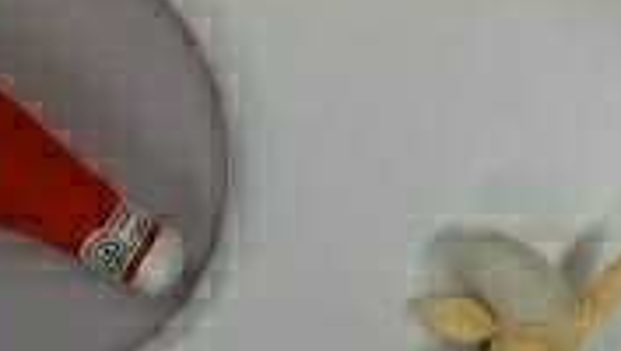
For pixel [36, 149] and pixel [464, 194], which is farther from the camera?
pixel [464, 194]
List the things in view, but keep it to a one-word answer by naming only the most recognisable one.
Bottle
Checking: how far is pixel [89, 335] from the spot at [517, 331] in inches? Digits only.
8.9
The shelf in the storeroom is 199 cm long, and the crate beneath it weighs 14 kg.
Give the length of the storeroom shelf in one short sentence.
The storeroom shelf is 199 cm long.
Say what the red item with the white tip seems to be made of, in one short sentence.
It seems to be made of plastic.
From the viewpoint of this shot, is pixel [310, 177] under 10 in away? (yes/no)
no
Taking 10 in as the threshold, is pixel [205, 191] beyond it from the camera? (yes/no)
yes
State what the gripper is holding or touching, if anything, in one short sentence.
No gripper can be clearly made out, and nothing is plainly being held.
